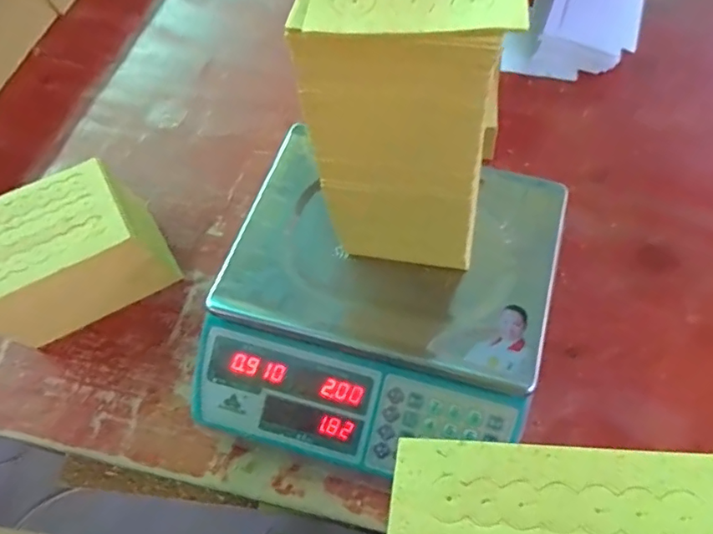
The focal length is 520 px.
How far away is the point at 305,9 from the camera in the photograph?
29.8cm

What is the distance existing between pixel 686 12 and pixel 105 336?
37.36 inches

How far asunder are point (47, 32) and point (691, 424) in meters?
0.956

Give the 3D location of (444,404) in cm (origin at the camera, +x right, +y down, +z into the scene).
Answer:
(7.8, 12.2, 44.3)

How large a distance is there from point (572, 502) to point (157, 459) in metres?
0.410

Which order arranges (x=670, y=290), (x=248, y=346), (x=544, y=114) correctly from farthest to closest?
(x=544, y=114)
(x=670, y=290)
(x=248, y=346)

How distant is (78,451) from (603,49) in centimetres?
80.0

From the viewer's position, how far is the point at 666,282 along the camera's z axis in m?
0.565

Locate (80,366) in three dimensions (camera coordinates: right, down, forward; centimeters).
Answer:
(-27.6, 10.4, 55.9)

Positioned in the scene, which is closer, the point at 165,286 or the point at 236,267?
the point at 236,267

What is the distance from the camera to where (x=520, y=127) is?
2.279ft

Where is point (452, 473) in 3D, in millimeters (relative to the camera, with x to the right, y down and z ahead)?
(50, 107, 258)

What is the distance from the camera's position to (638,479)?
0.745 ft

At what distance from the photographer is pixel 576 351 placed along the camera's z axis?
1.762ft

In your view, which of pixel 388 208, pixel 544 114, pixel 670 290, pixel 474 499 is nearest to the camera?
pixel 474 499

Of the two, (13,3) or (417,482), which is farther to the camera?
(13,3)

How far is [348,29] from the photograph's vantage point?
282 mm

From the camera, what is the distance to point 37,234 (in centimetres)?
53.2

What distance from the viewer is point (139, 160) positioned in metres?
0.684

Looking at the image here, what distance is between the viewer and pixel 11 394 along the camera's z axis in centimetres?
54.7

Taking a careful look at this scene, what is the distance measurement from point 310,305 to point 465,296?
0.139m

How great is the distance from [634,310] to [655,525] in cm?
38.7

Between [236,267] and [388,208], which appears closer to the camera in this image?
[388,208]
